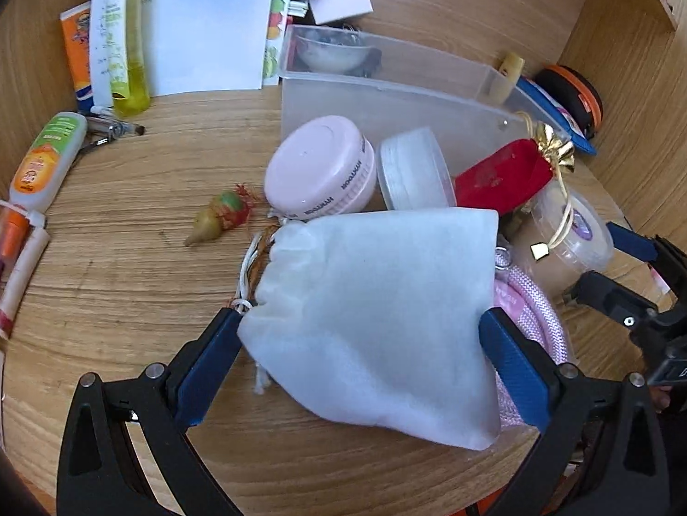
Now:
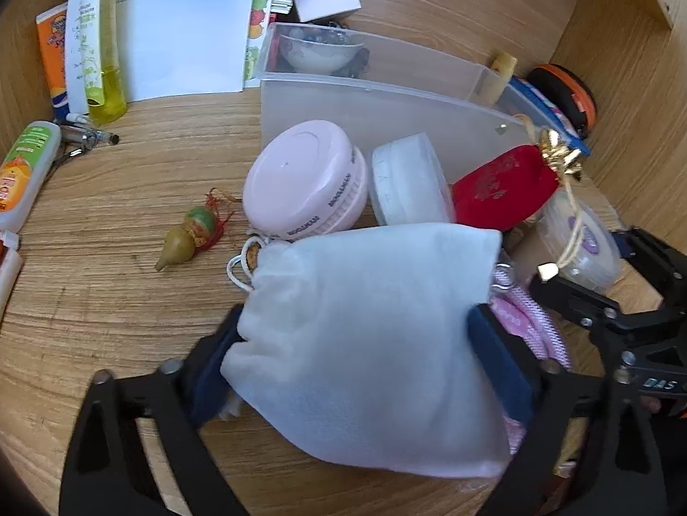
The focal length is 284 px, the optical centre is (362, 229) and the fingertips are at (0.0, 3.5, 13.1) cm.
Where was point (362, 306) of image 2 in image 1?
[368, 277]
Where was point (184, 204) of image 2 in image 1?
[208, 188]
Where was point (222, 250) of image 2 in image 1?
[248, 228]
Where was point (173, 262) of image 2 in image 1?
[201, 239]
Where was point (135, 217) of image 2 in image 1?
[163, 199]
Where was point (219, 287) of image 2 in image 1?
[241, 260]
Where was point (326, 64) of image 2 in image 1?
[340, 64]
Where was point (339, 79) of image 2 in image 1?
[353, 78]
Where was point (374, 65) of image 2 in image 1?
[386, 65]
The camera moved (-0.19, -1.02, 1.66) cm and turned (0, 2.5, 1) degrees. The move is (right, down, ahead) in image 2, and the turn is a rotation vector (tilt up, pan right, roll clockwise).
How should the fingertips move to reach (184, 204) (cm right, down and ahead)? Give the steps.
In image 1: (208, 188)
Lens distortion: too large to triangulate
Estimated depth ≈ 14.7 cm
Right of the camera ≈ -10.7 cm
Down from the camera ≈ -1.5 cm
From the fingertips = (right, down, depth) - fingertips = (-10.7, -1.5, 14.7) - (0.0, 3.5, 13.1) = (-10.7, -5.0, 1.6) cm
Would closing now pinch that exact spot? no
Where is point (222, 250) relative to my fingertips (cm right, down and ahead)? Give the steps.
In image 1: (248, 228)
Lens distortion: small
With the camera's turn undone = (248, 228) rotated by (0, -2.5, -1) degrees = (233, 230)
Shift in y = 230 - 250 = -20 px
Pixels from centre = 230 - 229 = 1 px
Depth = (focal length × move down - pixels from centre × move ahead) / shift = (284 × (-1.02) - 1 × 1.66) / (-20) = (-289.68 - 1.66) / (-20) = -291.34 / (-20) = 14.6 cm
Right of the camera ≈ -7.8 cm
Down from the camera ≈ 1.2 cm
From the fingertips = (right, down, depth) - fingertips = (-7.8, 1.2, 14.6) - (0.0, 3.5, 13.1) = (-7.8, -2.3, 1.5) cm
Would closing now pinch that exact spot? no
